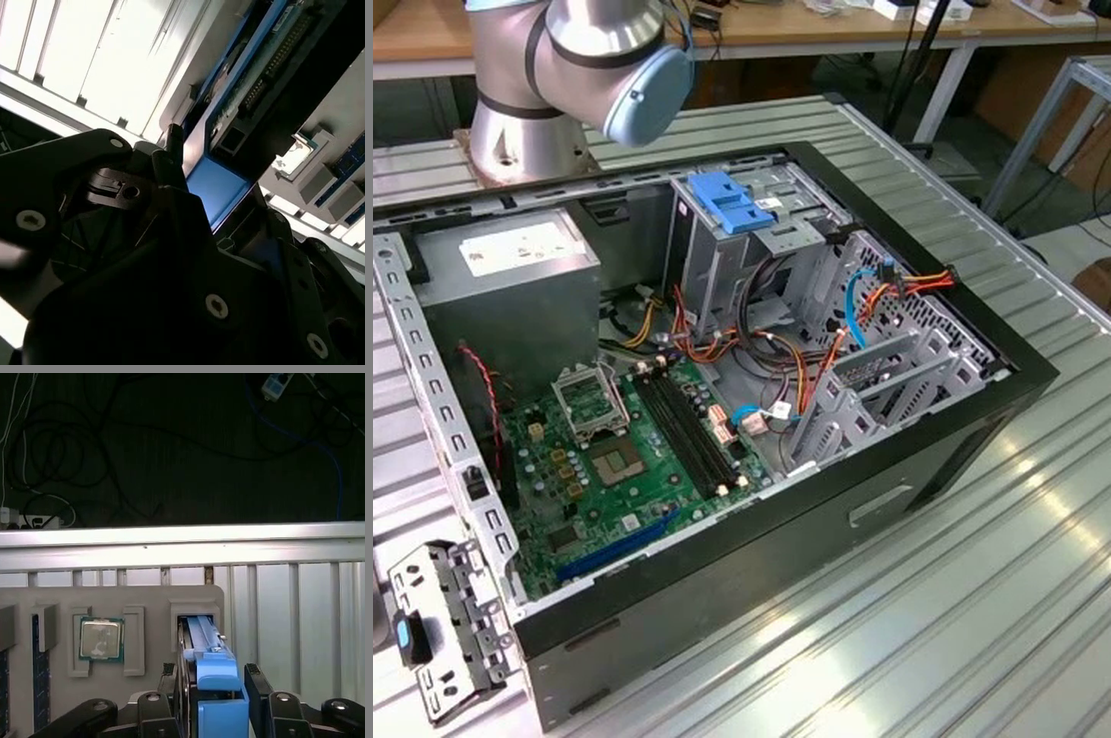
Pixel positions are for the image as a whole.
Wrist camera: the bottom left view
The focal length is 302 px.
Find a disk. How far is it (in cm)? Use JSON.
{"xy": [208, 655], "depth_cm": 13.9}
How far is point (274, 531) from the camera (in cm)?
28.0
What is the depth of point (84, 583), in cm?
27.0
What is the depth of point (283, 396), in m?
1.12
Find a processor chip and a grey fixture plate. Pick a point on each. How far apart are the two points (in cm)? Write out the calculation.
Processor chip: at (99, 639), depth ~ 25.3 cm
Grey fixture plate: at (53, 602), depth ~ 26.2 cm
Offset in the image plane ~ 5.3 cm
Depth offset = 26.2 - 25.3 = 0.9 cm
Total distance = sqrt(offset in the image plane**2 + depth offset**2) = sqrt(5.3**2 + 0.9**2) = 5.4 cm
